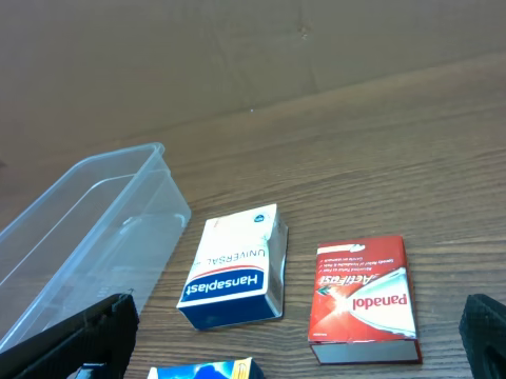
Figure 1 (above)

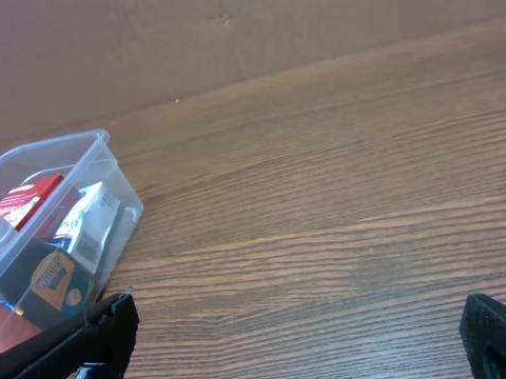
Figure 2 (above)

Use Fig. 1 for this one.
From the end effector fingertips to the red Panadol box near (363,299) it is 151mm.
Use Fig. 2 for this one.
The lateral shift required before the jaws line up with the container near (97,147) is 191mm left.
